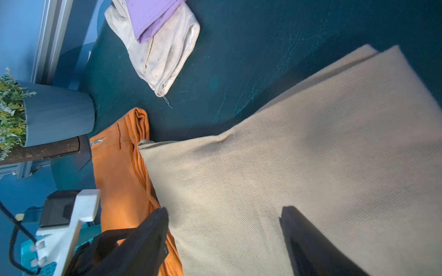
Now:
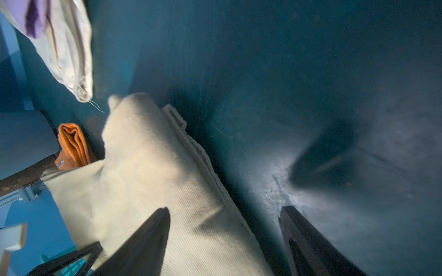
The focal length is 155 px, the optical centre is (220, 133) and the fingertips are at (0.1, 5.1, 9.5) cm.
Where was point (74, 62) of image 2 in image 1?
[168, 67]
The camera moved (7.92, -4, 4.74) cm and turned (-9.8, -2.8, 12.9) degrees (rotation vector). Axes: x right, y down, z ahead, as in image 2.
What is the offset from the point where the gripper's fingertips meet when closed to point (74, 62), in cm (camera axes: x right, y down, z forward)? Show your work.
Match in image 1: (168, 67)
Lens distortion: small
Without the rotation = (168, 67) rotated by (9.8, 2.8, -12.9) degrees = (155, 49)
Disparity in x = 155 - 74 = 81 px
Pixels from centre = 155 - 220 = -65 px
Depth = (focal length × move right - pixels from centre × move ahead) / disparity = (155 × 7.92 - (-65) × 4.74) / 81 = (1227.6 - (-308.1)) / 81 = 1535.7 / 81 = 19.0 cm
Right of the camera ≈ -17.9 cm
Down from the camera ≈ -8.1 cm
From the fingertips = (right, down, depth) - fingertips = (-17.9, -8.1, 19.0) - (0.1, 5.1, 9.5) = (-18.0, -13.2, 9.5) cm
Would closing now pinch that exact spot? no
